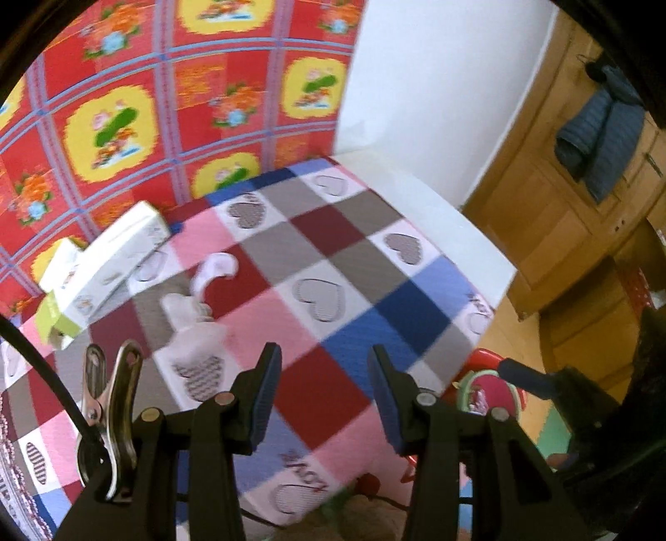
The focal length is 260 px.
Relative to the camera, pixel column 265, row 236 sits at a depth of 308 mm.
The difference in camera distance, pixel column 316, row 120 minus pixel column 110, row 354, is 169 mm.
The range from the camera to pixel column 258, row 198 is 343 mm.
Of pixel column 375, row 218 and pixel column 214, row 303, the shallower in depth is pixel column 214, row 303.
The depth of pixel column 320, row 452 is 189 mm.
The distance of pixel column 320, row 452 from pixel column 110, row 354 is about 235 mm.
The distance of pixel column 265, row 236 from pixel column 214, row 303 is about 107 mm.
